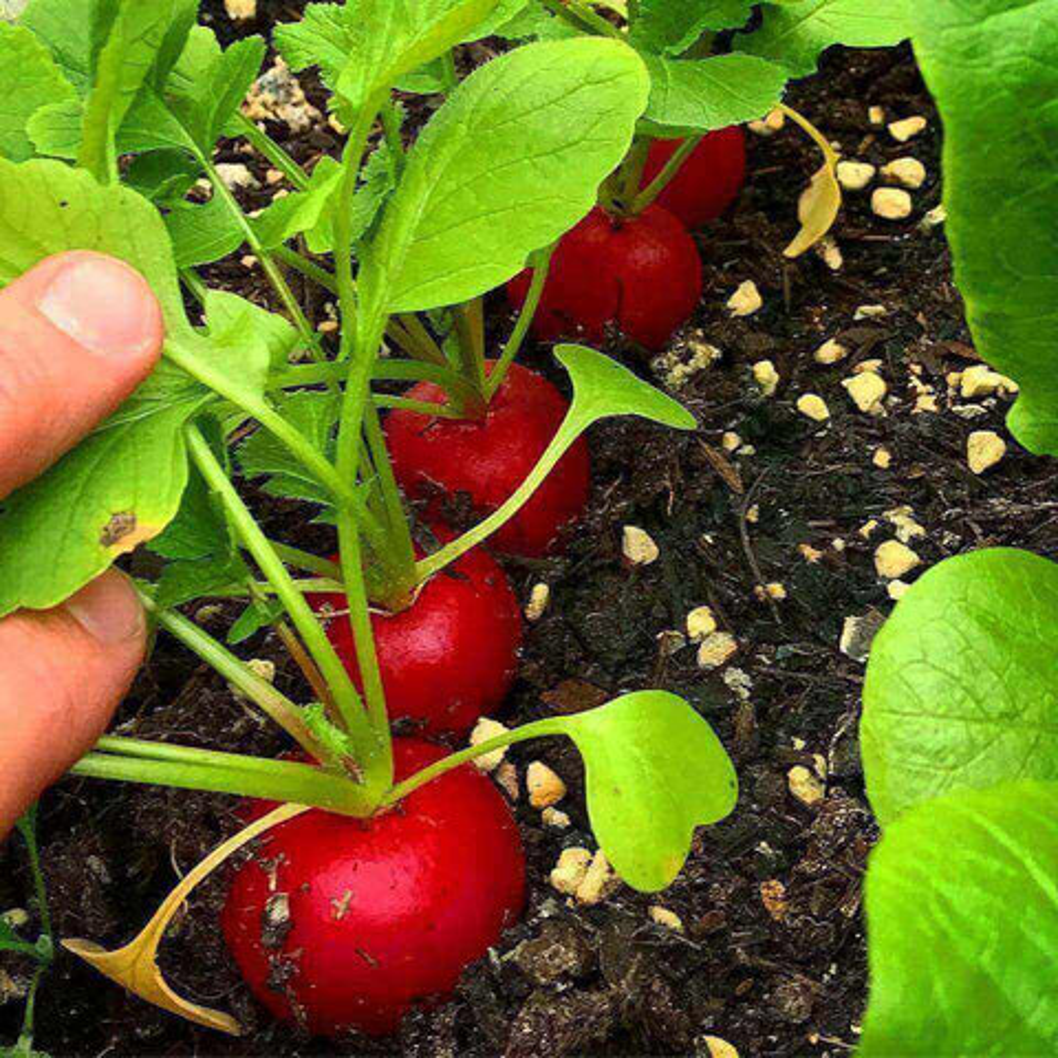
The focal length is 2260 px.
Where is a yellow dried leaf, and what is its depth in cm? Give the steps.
Pixel: (146, 944)
Edge pixels: (133, 992), (283, 805)
Apparent size = sqrt((283 - 133)^2 + (992 - 805)^2) = 240 px
Physical size ≈ 2.6 cm
Distance from the camera = focal length * physical size / apparent size = 2260 * 2.6 / 240 = 24.5 cm
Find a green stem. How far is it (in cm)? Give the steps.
Pixel: (285, 594)
Edge pixels: (192, 426), (369, 761)
Apparent size = sqrt((369 - 192)^2 + (761 - 426)^2) = 379 px
Physical size ≈ 4.0 cm
Distance from the camera = focal length * physical size / apparent size = 2260 * 4.0 / 379 = 23.9 cm
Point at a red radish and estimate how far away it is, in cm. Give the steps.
Pixel: (378, 902)
Edge pixels: (247, 981), (512, 818)
Apparent size = sqrt((512 - 247)^2 + (981 - 818)^2) = 311 px
Physical size ≈ 3.5 cm
Distance from the camera = focal length * physical size / apparent size = 2260 * 3.5 / 311 = 25.4 cm
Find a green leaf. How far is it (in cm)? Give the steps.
Pixel: (505, 170)
Edge pixels: (373, 303), (624, 45)
Apparent size = sqrt((624 - 373)^2 + (303 - 45)^2) = 360 px
Physical size ≈ 3.7 cm
Distance from the camera = focal length * physical size / apparent size = 2260 * 3.7 / 360 = 23.2 cm
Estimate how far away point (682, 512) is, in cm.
30.4
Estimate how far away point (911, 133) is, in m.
0.347
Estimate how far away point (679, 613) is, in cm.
29.3
